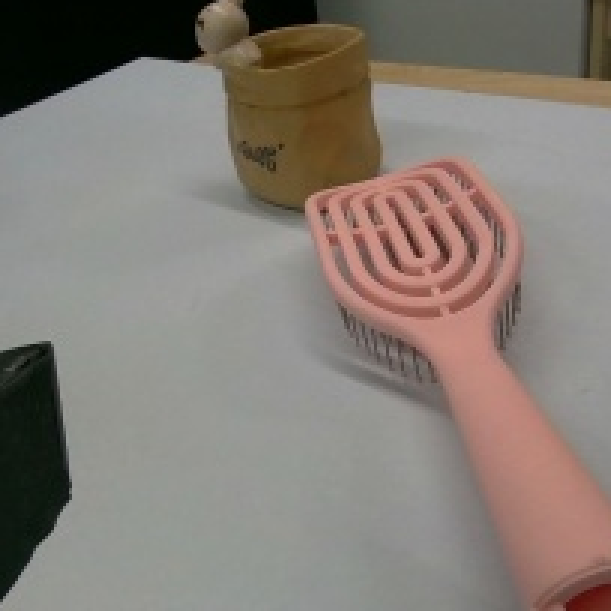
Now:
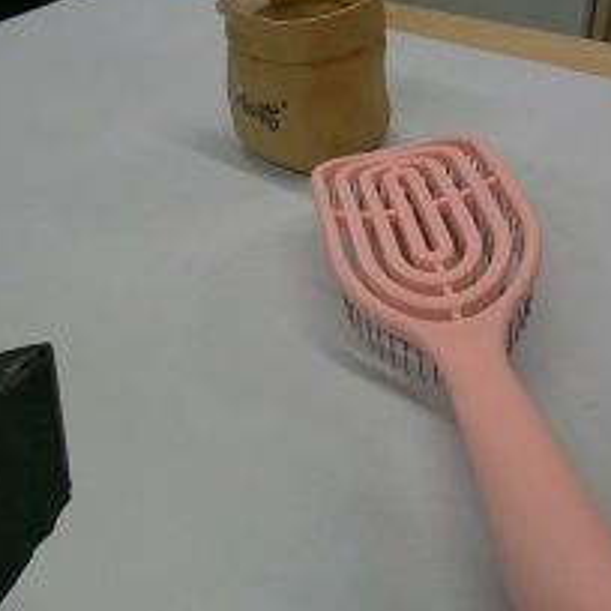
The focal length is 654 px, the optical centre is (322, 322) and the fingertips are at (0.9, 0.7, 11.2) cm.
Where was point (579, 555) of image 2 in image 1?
[565, 504]
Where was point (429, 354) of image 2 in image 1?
[421, 350]
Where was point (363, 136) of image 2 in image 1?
[357, 171]
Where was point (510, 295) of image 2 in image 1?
[496, 288]
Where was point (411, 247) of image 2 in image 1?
[400, 255]
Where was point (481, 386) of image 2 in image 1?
[471, 372]
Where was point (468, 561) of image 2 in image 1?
[470, 539]
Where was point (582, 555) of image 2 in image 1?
[568, 504]
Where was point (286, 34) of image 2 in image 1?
[276, 80]
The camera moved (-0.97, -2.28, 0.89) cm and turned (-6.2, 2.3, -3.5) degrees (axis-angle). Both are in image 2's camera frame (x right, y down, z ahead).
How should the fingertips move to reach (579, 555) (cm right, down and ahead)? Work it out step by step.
Match in image 1: (565, 504)
Lens distortion: small
With the camera's turn undone = (565, 504) rotated by (6.2, -2.3, 3.5) degrees = (521, 441)
Shift in y = 441 - 555 = -114 px
Pixels from centre = 441 - 322 = 119 px
Depth = (focal length * move down - pixels from centre * move ahead) / shift = (654 * (-2.28) - 119 * 0.89) / (-114) = (-1491.12 - 105.91) / (-114) = -1597.03 / (-114) = 14.0 cm
Right of the camera = (x - centre x) * depth / focal length = (579 - 322) * 14.0 / 654 = 5.5 cm
Down from the camera = (y - centre y) * depth / focal length = (555 - 322) * 14.0 / 654 = 5.0 cm
From the fingertips = (right, down, depth) - fingertips = (5.5, 5.0, 14.0) - (0.9, 0.7, 11.2) = (4.6, 4.3, 2.8) cm
Is that point where the fingertips would close? no
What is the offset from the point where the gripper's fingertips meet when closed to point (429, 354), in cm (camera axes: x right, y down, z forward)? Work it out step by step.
Match in image 1: (421, 350)
Lens distortion: small
With the camera's turn undone = (421, 350) rotated by (6.2, -2.3, 3.5) degrees = (395, 284)
Shift in y = 284 - 354 = -70 px
Pixels from centre = 284 - 322 = -38 px
Depth = (focal length * move down - pixels from centre * move ahead) / shift = (654 * (-2.28) - (-38) * 0.89) / (-70) = (-1491.12 - (-33.82)) / (-70) = -1457.3 / (-70) = 20.8 cm
Right of the camera = (x - centre x) * depth / focal length = (429 - 322) * 20.8 / 654 = 3.4 cm
Down from the camera = (y - centre y) * depth / focal length = (354 - 322) * 20.8 / 654 = 1.0 cm
From the fingertips = (right, down, depth) - fingertips = (3.4, 1.0, 20.8) - (0.9, 0.7, 11.2) = (2.5, 0.3, 9.6) cm
Is that point where the fingertips would close? no
